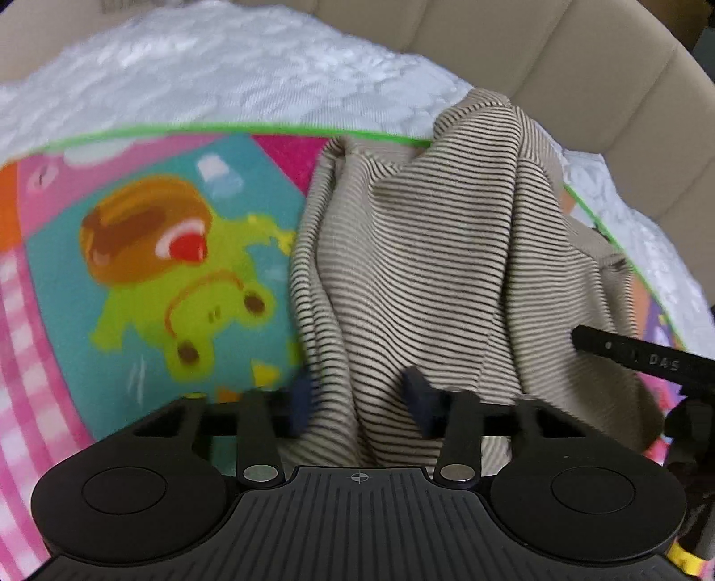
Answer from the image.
Question: Can you estimate how far the colourful cartoon play mat located at (148, 268) is from the surface at (361, 399)?
Answer: Best guess: 0.135 m.

Question: How far off is the white quilted bed cover located at (224, 76) from the surface at (435, 418)?
Answer: I get 0.366 m.

Question: Find the depth of the colourful cartoon play mat located at (148, 268).
Answer: 0.160 m, roughly.

Question: Give an estimate of the distance between the surface at (191, 234) and the surface at (393, 445).
Answer: roughly 0.159 m

Question: What is the direct line distance between the surface at (254, 121) and the surface at (173, 322)?
Answer: My estimate is 0.190 m.

